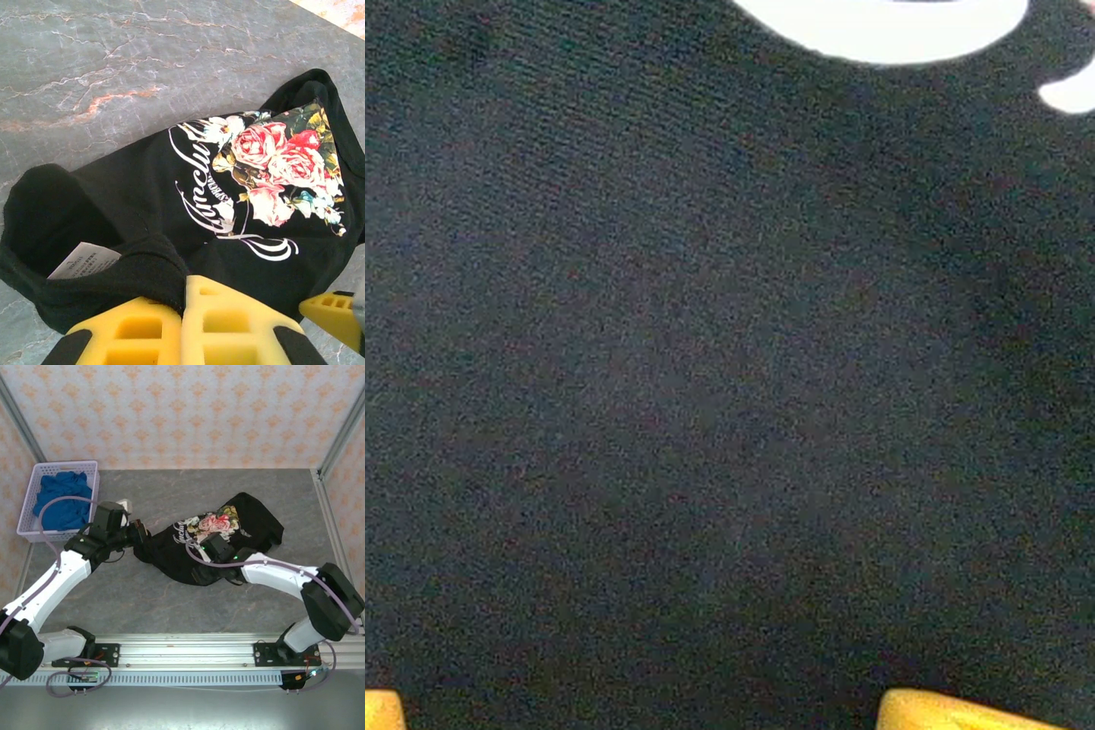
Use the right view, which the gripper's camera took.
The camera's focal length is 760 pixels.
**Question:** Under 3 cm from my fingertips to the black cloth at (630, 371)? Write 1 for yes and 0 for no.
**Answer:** 0

